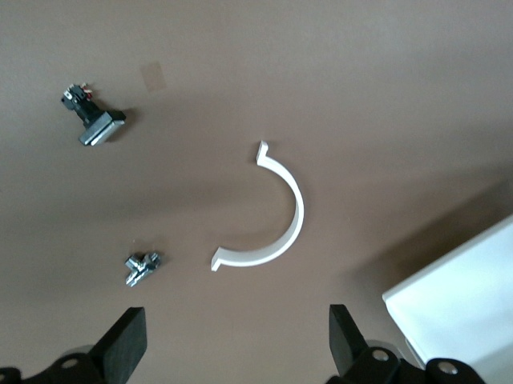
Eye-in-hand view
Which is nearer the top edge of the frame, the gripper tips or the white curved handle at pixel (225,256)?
The white curved handle at pixel (225,256).

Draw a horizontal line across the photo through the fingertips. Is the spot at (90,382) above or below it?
Below.

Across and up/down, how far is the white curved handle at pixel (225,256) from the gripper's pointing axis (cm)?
Left 3.7 cm, then down 4.8 cm.

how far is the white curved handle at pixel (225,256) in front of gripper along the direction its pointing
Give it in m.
0.273 m.

